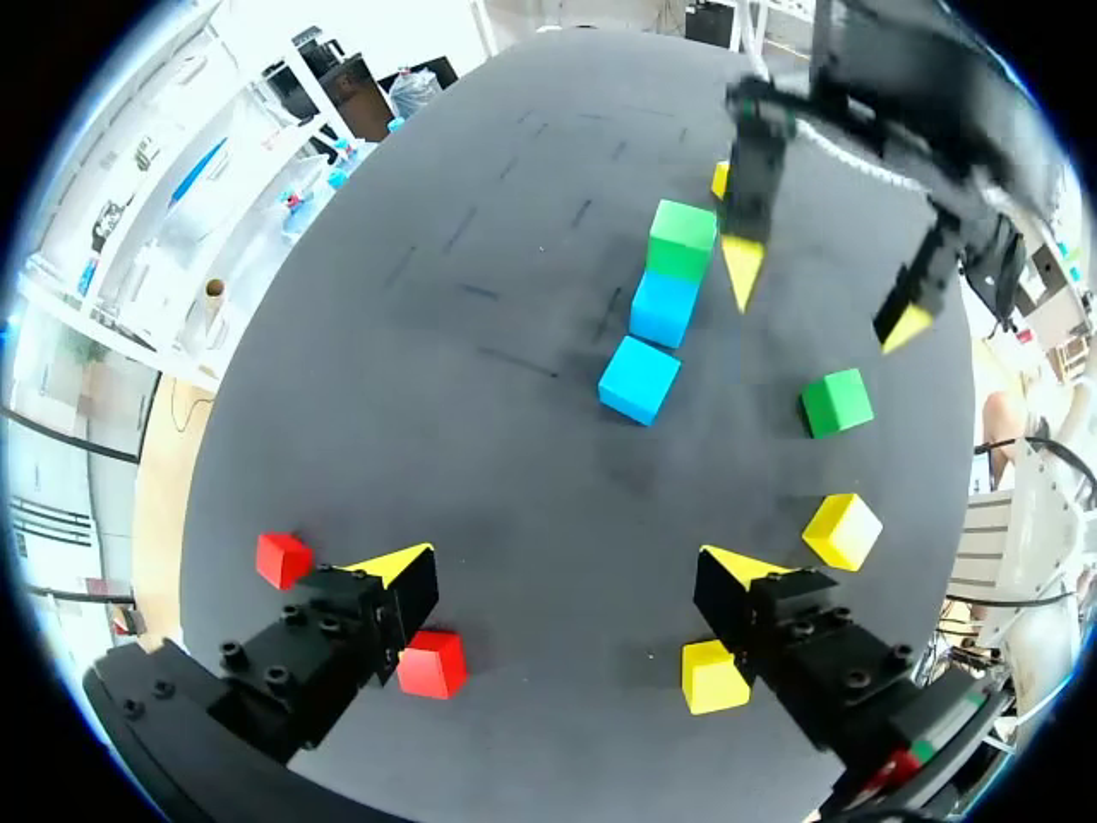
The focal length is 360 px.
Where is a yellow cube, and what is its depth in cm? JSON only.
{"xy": [844, 530], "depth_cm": 13.4}
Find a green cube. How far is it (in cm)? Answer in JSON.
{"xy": [835, 402], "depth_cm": 15.0}
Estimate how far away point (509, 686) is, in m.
0.16
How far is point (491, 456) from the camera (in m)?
0.20
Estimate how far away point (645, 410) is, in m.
0.16
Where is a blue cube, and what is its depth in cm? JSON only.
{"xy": [635, 386], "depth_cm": 16.5}
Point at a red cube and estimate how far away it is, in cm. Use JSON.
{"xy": [432, 660], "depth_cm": 14.3}
